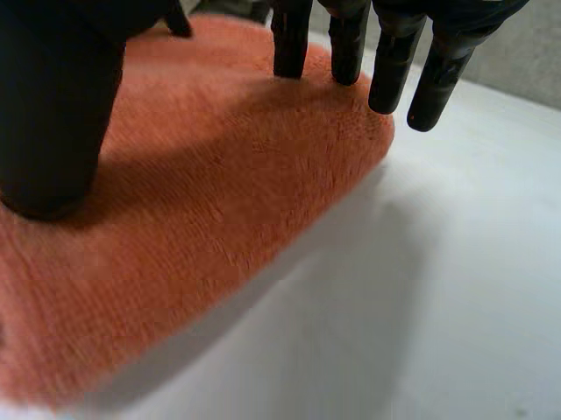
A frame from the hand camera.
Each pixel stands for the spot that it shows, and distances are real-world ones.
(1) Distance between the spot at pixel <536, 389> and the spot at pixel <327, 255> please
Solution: 8.7 cm
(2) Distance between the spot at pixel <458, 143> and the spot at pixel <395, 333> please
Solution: 22.1 cm
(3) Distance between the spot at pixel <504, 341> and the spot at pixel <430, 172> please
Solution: 13.0 cm
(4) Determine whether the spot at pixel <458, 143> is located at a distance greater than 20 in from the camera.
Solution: no
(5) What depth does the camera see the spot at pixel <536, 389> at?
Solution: 11.9 cm
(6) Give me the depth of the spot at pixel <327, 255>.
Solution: 15.6 cm
